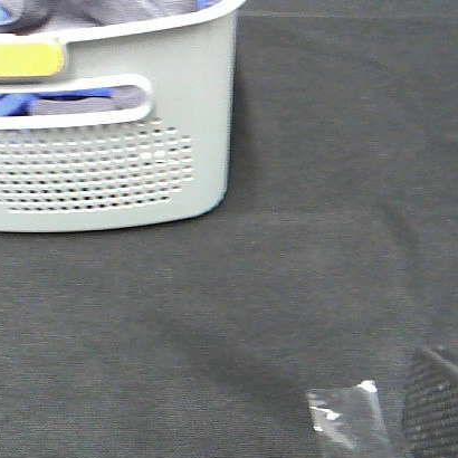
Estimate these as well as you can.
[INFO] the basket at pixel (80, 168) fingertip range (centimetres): 31.6
